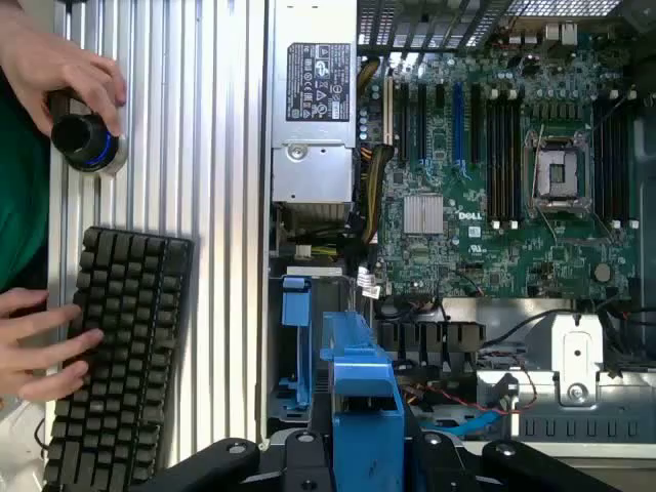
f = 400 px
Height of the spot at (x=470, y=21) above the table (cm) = 7.4
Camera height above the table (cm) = 47.9
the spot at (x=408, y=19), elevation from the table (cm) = 7.5
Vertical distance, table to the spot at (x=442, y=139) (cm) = 2.5
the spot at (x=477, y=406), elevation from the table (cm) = 11.4
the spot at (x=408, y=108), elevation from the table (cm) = 2.5
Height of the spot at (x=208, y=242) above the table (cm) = 0.0
